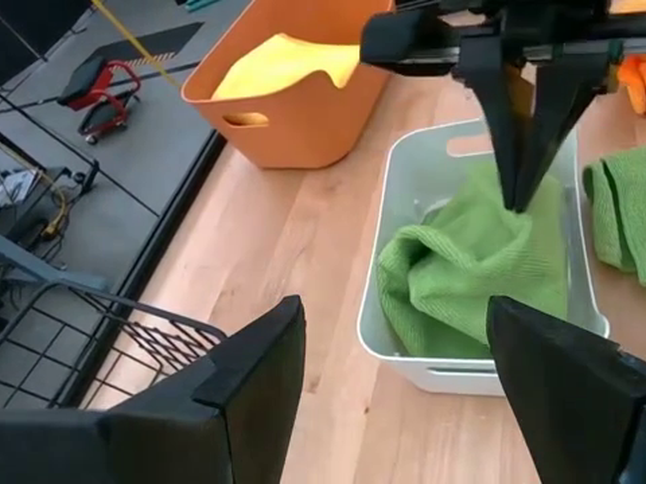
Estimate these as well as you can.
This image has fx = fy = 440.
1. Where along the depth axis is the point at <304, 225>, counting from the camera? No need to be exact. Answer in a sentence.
It's roughly 0.5 m from the lens.
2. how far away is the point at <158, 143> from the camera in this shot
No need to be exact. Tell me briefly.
3.1 m or so.
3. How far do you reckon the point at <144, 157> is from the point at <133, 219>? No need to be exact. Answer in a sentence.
The distance is about 0.6 m.
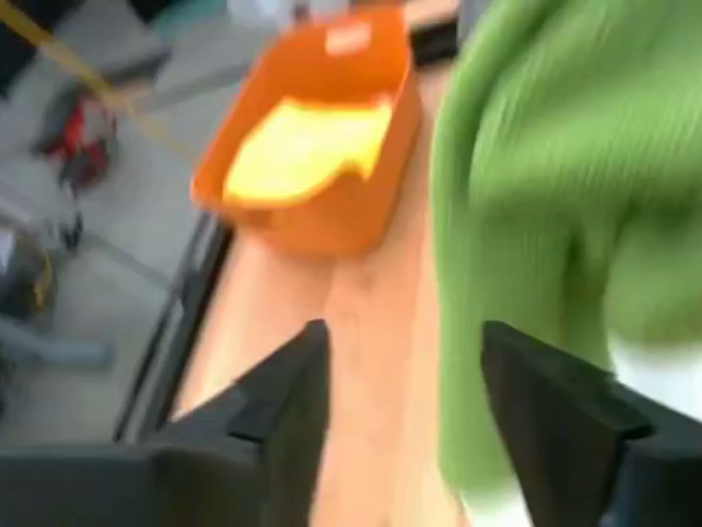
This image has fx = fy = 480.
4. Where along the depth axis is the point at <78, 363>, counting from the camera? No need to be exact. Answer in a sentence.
It's roughly 2.2 m from the lens.
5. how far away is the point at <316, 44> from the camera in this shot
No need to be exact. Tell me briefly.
0.6 m or so.
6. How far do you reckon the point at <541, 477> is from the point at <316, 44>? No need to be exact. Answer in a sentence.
The distance is about 0.6 m.
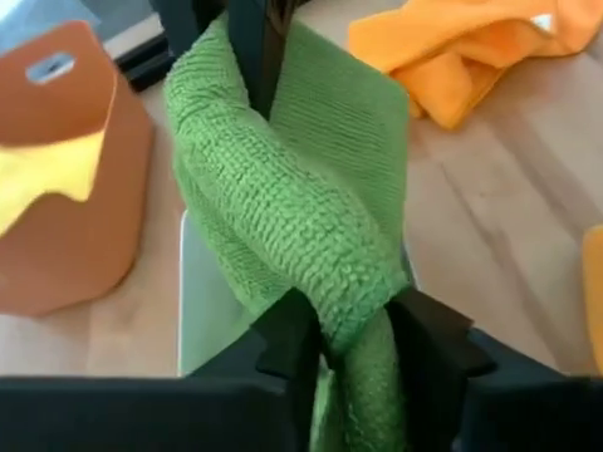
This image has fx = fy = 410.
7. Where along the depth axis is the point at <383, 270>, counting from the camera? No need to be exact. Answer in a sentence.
It's roughly 0.1 m from the lens.
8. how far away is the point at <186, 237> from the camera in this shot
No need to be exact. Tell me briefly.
0.3 m or so.
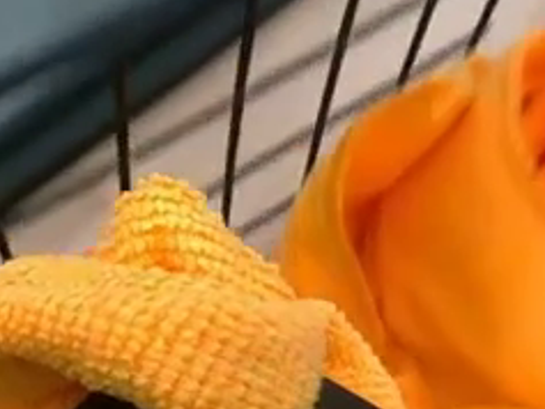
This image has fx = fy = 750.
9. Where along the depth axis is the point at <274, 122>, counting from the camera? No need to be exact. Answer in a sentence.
It's roughly 0.3 m from the lens.
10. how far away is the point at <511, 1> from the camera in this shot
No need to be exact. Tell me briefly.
0.3 m or so.
